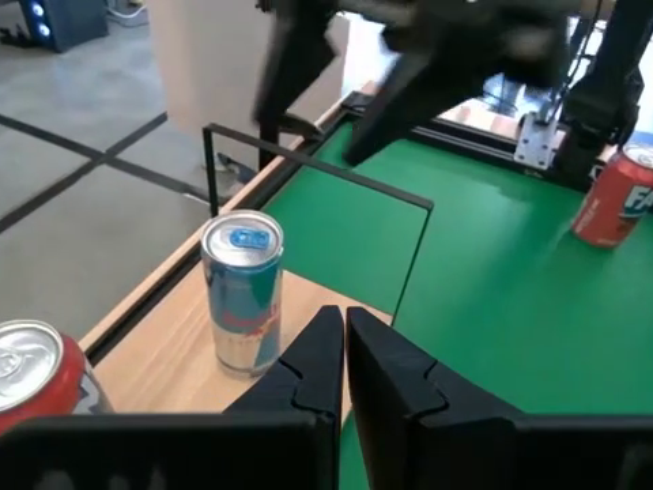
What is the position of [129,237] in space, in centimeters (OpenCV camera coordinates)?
(-75.3, -2.8, 164.2)

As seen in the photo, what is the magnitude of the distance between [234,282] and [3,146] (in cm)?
231.9

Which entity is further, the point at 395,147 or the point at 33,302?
the point at 33,302

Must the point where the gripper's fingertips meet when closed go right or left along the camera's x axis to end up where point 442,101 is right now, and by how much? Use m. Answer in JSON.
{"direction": "right", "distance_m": 0.055}

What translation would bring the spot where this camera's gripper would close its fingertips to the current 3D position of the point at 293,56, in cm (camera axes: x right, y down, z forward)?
(-2.3, -12.7, 14.0)

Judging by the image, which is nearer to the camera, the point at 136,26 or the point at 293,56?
the point at 293,56

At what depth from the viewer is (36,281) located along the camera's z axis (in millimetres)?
1452

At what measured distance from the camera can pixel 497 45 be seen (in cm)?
19.7

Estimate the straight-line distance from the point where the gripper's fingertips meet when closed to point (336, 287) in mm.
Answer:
389

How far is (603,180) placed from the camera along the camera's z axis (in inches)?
21.44

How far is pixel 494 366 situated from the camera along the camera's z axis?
1.454 feet

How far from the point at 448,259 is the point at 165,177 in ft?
5.446

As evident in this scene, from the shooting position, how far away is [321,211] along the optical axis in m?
0.591

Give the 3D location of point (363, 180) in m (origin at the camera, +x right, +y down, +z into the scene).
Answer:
(0.028, -0.050, 0.344)

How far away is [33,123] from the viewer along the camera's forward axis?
7.091ft

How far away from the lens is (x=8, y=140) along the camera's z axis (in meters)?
2.032

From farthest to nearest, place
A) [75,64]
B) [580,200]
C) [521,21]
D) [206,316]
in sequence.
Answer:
[75,64]
[580,200]
[206,316]
[521,21]

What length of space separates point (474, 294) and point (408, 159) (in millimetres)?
275

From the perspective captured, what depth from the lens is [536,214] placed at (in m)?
0.631

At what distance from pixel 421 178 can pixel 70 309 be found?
1252mm

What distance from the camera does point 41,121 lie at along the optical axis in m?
2.178

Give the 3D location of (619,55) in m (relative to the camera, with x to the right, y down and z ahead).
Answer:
(0.351, -0.228, 0.547)

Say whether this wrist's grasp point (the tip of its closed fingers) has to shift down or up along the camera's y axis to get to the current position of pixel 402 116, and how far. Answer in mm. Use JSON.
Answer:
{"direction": "up", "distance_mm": 83}

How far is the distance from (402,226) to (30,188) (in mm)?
1827

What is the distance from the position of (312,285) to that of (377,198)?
0.231 metres

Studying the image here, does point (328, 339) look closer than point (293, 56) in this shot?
Yes

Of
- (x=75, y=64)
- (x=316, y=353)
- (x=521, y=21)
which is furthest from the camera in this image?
(x=75, y=64)
